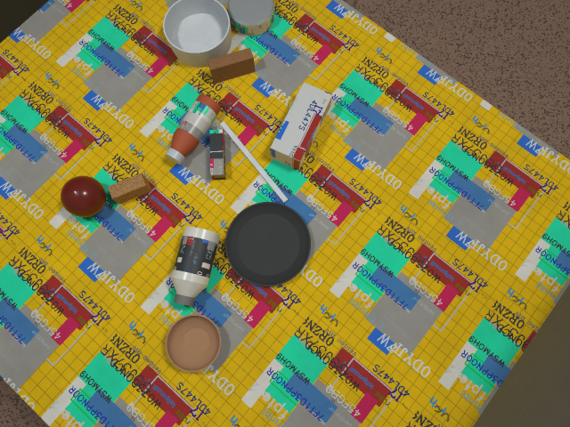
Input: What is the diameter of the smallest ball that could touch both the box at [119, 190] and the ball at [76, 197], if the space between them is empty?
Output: 0.7cm
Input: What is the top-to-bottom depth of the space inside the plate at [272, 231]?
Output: 0.9cm
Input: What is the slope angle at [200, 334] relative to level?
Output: 1 degree
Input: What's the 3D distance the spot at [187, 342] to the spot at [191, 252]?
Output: 14.4cm
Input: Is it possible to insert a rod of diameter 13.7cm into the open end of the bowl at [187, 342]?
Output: no
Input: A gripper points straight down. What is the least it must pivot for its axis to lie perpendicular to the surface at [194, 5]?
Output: 87 degrees
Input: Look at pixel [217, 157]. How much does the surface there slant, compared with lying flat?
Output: 1 degree
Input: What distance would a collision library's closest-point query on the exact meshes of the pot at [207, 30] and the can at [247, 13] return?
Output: 0.5cm
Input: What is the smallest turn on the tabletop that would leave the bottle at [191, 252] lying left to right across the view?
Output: 78 degrees
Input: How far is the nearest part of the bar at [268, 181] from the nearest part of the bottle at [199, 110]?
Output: 1.2cm
